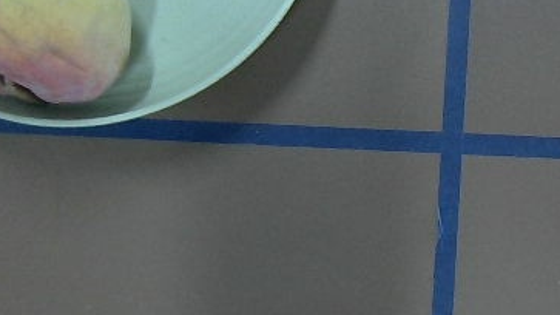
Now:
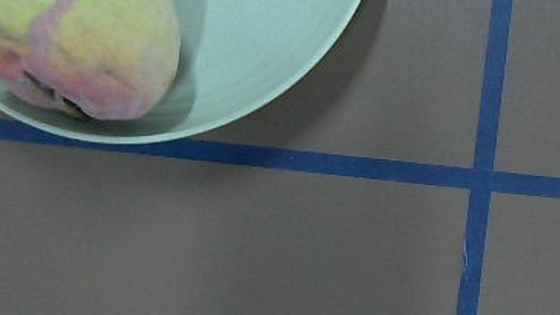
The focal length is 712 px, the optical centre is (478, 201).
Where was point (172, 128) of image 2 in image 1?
[130, 108]
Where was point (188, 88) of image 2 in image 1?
[145, 66]
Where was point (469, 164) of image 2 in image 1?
[438, 127]
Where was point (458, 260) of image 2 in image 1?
[433, 226]
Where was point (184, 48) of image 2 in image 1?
[137, 25]
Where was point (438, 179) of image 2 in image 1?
[408, 145]
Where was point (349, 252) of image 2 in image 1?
[321, 224]
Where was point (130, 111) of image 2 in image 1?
[83, 93]
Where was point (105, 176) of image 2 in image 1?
[68, 161]
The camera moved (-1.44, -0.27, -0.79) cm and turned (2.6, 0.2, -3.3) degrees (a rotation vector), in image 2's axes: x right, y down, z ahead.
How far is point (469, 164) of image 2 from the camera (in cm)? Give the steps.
Same point in image 1: (438, 127)
Lens distortion: small
Without the rotation = (438, 127) rotated by (-2.6, -0.2, 3.3) degrees = (439, 157)
Shift in x = 439 - 469 = -30 px
Pixels from centre = 439 - 478 = -39 px
Depth = (focal length × move right - pixels from centre × move ahead) / shift = (712 × (-1.44) - (-39) × (-0.79)) / (-30) = (-1025.28 - 30.81) / (-30) = -1056.09 / (-30) = 35.2 cm
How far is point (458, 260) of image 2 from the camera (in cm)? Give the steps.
Same point in image 1: (433, 226)
Lens distortion: small
Without the rotation = (433, 226) rotated by (-2.6, -0.2, 3.3) degrees = (428, 256)
Shift in x = 428 - 458 = -30 px
Pixels from centre = 428 - 478 = -50 px
Depth = (focal length × move right - pixels from centre × move ahead) / shift = (712 × (-1.44) - (-50) × (-0.79)) / (-30) = (-1025.28 - 39.5) / (-30) = -1064.78 / (-30) = 35.5 cm
